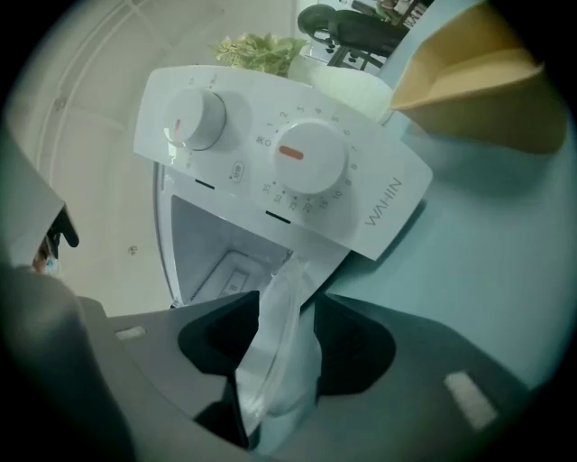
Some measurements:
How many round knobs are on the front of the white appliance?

Two knobs

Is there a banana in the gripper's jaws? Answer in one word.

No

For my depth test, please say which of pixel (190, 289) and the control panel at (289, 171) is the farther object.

Pixel (190, 289)

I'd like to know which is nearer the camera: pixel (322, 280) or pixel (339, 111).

Pixel (339, 111)

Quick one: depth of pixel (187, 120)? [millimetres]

Approx. 52 mm

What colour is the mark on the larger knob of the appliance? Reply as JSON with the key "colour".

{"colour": "orange"}

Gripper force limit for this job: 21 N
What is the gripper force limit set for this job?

21 N

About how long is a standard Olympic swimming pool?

A standard Olympic swimming pool is 50 metres long.

